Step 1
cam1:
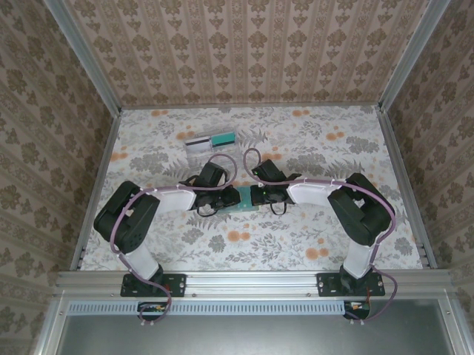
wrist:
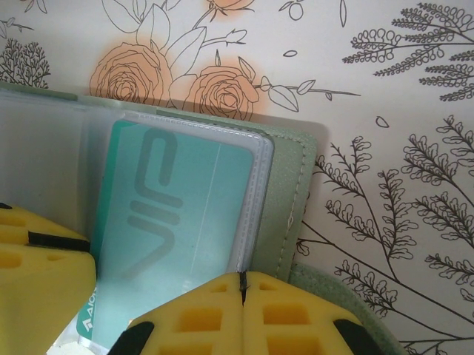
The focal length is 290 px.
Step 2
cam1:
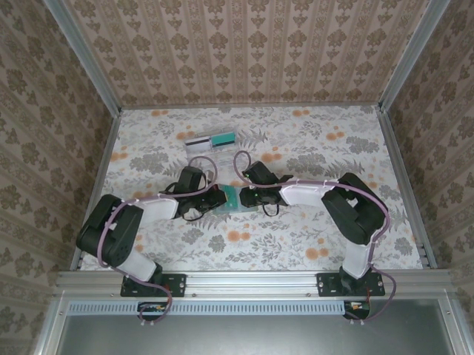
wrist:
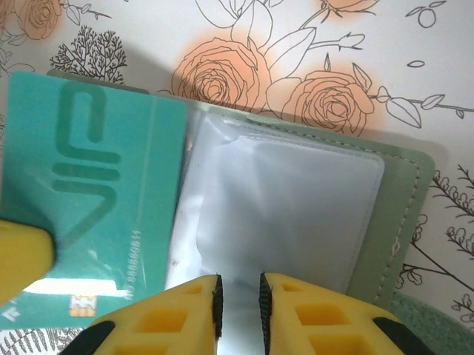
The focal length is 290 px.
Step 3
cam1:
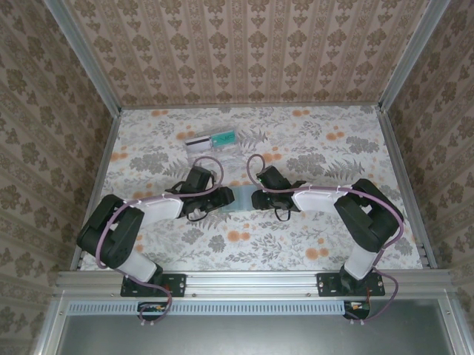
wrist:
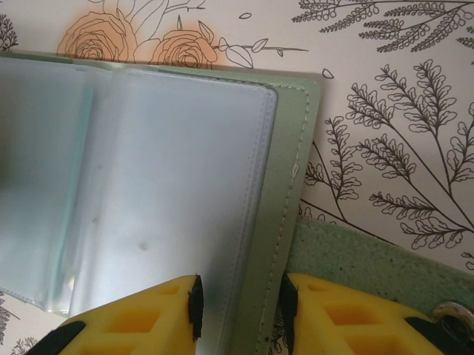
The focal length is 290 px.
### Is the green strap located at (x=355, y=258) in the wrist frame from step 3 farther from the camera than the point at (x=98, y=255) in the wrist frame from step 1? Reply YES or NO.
NO

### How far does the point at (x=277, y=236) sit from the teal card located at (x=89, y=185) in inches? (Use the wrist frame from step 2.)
about 2.5 inches

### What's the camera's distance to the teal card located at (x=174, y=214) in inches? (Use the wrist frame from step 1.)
about 3.9 inches

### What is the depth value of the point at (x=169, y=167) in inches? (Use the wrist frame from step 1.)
about 4.0 inches

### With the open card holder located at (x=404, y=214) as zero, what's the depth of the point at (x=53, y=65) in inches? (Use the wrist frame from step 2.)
about 2.2 inches

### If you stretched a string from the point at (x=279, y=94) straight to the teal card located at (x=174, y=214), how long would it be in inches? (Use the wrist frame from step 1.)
about 2.1 inches

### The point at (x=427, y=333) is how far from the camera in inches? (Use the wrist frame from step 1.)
about 3.2 inches

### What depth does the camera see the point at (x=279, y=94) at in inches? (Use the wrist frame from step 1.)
about 3.7 inches

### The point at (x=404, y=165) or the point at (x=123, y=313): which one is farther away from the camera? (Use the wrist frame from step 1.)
the point at (x=123, y=313)

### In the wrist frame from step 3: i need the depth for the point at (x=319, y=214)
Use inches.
about 3.6 inches

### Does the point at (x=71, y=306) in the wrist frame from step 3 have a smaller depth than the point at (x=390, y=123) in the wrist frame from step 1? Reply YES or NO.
NO

